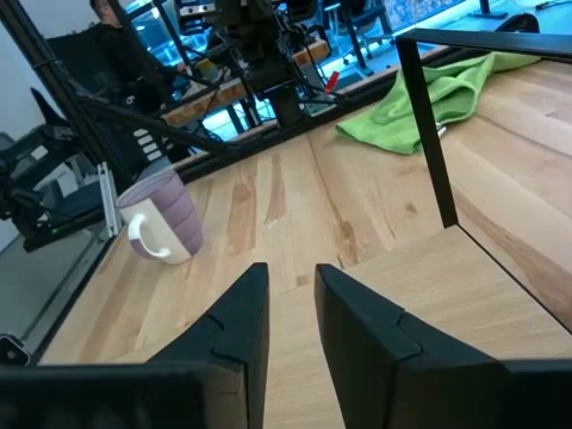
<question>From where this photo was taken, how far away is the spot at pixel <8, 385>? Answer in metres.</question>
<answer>0.033 m.</answer>
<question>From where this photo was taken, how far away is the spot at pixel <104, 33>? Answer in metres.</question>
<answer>2.535 m.</answer>
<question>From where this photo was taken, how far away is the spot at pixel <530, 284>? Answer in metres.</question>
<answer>0.270 m.</answer>
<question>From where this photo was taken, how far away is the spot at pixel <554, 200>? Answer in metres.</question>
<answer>0.328 m.</answer>
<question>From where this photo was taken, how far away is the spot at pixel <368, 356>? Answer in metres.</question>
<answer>0.073 m.</answer>
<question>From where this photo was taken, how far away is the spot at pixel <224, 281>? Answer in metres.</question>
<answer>0.420 m.</answer>
